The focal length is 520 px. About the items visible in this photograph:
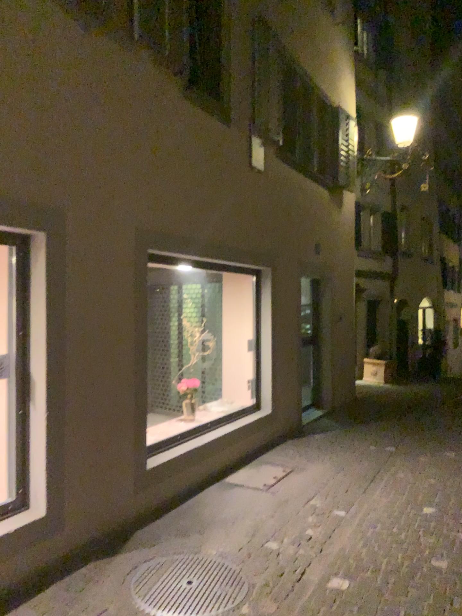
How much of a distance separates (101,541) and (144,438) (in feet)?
2.78

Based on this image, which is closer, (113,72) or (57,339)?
(57,339)

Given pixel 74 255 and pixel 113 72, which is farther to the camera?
pixel 113 72

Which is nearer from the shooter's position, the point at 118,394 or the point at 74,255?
the point at 74,255

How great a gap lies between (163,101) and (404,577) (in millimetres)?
3811

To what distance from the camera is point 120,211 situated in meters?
3.71

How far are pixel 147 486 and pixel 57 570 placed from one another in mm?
962

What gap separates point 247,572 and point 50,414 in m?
1.54

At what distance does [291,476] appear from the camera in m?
4.94

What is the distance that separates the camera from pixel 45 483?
3086 millimetres

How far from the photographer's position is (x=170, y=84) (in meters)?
4.32

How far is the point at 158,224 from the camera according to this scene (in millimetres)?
4148

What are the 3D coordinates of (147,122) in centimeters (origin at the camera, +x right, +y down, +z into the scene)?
(-64, -138, 399)

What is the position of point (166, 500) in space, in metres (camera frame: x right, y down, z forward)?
(-0.52, 1.62, 4.20)

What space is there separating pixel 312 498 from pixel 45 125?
3523mm

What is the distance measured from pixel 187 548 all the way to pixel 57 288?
1923 mm

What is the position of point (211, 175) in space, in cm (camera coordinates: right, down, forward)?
(-17, -119, 489)

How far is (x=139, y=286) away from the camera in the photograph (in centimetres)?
384

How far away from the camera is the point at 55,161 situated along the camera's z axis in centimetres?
317

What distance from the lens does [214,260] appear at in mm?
4930

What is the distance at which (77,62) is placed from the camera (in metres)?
3.32
